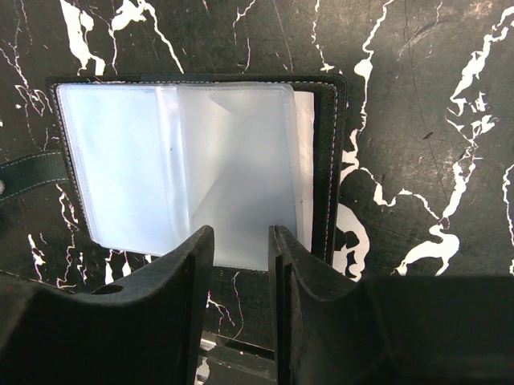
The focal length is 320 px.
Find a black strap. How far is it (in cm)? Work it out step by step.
Pixel: (32, 171)
Edge pixels: (23, 157), (33, 187)
Size in pixels = sqrt((33 - 23)^2 + (187 - 157)^2) = 32 px
Real size ≈ 1.8 cm
Distance from the camera = focal length * real size / size in pixels = 320 * 1.8 / 32 = 18.0 cm
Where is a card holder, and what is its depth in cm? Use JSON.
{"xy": [193, 168], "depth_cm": 15.8}
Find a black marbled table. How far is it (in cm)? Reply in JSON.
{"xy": [418, 121], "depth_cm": 13.3}
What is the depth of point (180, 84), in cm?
14.7
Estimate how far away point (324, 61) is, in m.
0.134
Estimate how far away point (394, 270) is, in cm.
16.2
